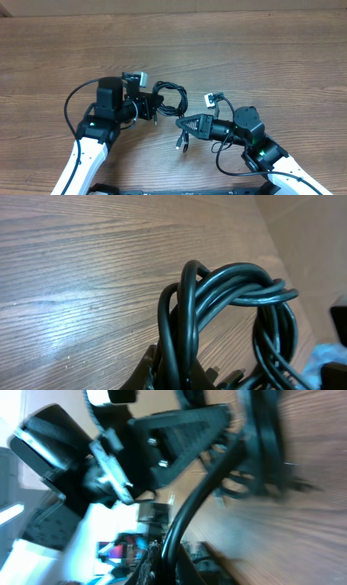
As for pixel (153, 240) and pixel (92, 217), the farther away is pixel (153, 240).
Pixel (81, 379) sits 8.7 inches from the camera.
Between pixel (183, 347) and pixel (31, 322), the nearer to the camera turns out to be pixel (183, 347).
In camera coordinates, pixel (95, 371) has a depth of 9.2 inches.
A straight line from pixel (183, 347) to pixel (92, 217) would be 11.9 inches long.
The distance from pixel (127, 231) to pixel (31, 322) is 8.3 inches.
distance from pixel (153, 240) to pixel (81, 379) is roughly 10.7 inches
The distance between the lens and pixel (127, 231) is 13.0 inches.
